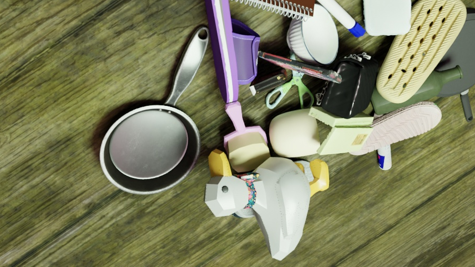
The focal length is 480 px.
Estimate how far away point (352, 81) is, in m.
0.935
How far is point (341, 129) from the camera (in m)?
0.987
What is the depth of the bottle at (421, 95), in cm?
107.4
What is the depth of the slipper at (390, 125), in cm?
114.6
